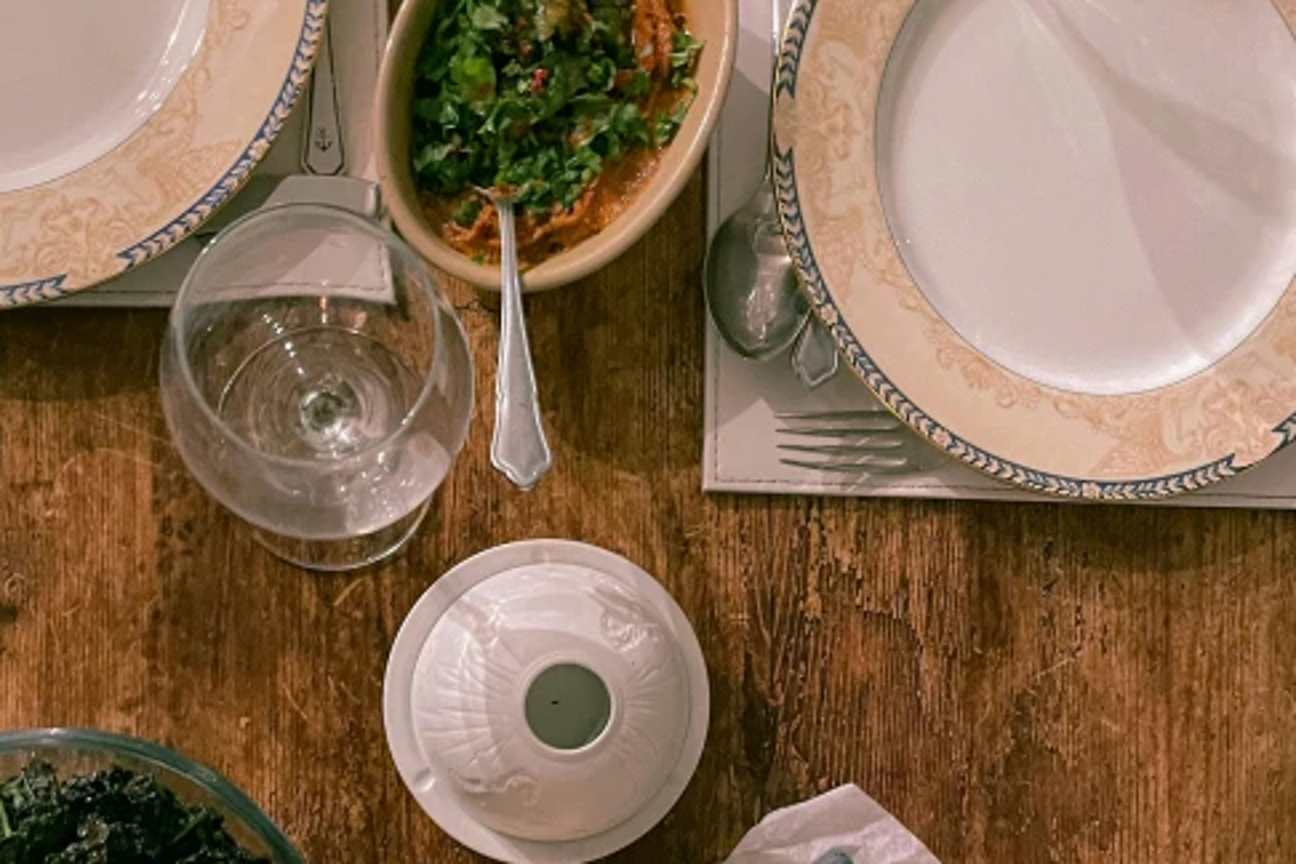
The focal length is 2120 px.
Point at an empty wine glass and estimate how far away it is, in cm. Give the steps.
Location: (316, 382)
Edge pixels: (270, 206), (364, 566)
Size in pixels = √((364 − 270)² + (566 − 206)²) = 372 px
True size ≈ 13.9 cm
Depth = focal length × true size ÷ size in pixels = 2120 × 13.9 ÷ 372 = 79.2 cm
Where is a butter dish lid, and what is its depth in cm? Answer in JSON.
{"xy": [545, 702], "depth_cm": 78.5}
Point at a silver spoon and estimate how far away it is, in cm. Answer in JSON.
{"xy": [753, 228], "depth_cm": 82.7}
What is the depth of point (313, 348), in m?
0.799
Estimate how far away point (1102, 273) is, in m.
0.846
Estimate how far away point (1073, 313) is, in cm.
84.5
